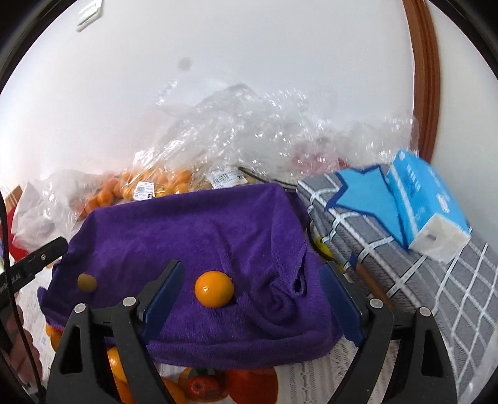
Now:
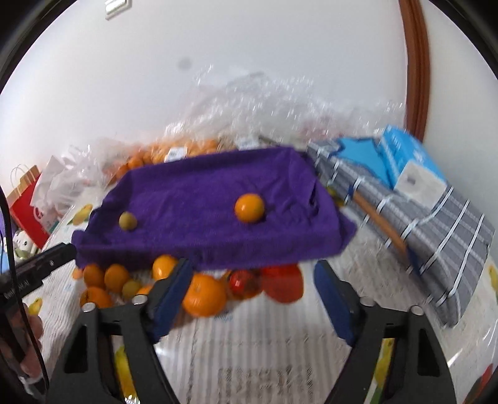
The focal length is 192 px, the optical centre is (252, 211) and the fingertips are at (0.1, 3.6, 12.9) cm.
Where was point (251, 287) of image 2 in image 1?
[213, 394]
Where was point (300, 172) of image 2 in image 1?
[286, 229]
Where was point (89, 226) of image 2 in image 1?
[51, 285]
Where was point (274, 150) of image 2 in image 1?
[255, 188]
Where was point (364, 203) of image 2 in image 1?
[370, 281]
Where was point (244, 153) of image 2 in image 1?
[217, 194]
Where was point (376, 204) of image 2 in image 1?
[387, 286]
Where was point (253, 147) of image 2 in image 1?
[229, 184]
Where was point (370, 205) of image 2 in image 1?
[379, 285]
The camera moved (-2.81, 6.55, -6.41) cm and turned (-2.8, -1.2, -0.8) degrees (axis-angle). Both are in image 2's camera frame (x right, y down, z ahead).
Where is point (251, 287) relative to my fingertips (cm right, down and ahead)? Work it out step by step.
Same point in image 1: (213, 394)
Lens distortion: too large to triangulate
Estimated depth: about 16.3 cm
Right of the camera: about -0.1 cm
Down from the camera: about 6.8 cm
Offset = (right, down, depth) - fingertips = (-0.1, 6.8, 16.3) - (0.1, 3.6, 12.9) = (-0.2, 3.2, 3.4) cm
Between the fingers? no
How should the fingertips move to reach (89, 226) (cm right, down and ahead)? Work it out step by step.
Same point in image 1: (51, 285)
Lens distortion: too large to triangulate
Estimated depth: about 20.6 cm
Right of the camera: about -24.2 cm
Down from the camera: about 2.3 cm
Offset = (right, down, depth) - fingertips = (-24.2, 2.3, 20.6) - (0.1, 3.6, 12.9) = (-24.3, -1.3, 7.7) cm
Between the fingers? no
